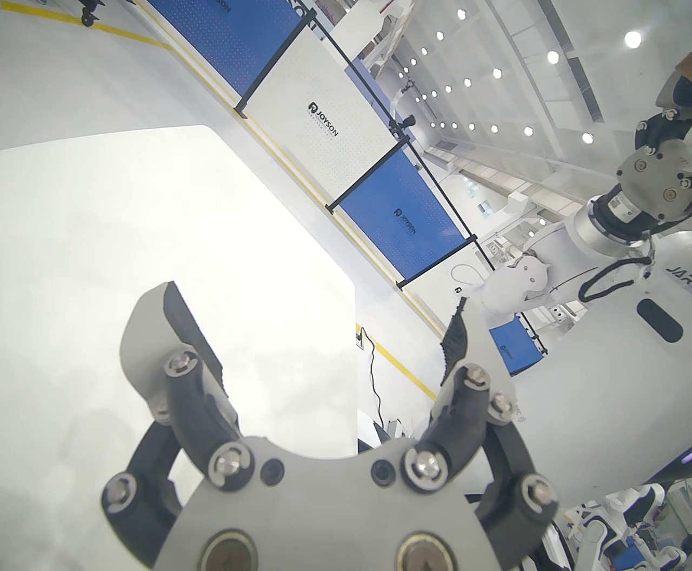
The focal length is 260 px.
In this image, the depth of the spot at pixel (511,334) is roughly 381 cm.
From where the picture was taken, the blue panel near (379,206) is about 307 cm away.
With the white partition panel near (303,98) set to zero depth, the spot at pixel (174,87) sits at -56 cm.
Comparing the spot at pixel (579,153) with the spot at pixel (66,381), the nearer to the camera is the spot at pixel (66,381).
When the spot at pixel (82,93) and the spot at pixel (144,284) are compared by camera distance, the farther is the spot at pixel (82,93).
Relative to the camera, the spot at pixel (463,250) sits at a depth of 327 cm.
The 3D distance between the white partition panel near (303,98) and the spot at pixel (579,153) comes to 533 cm.
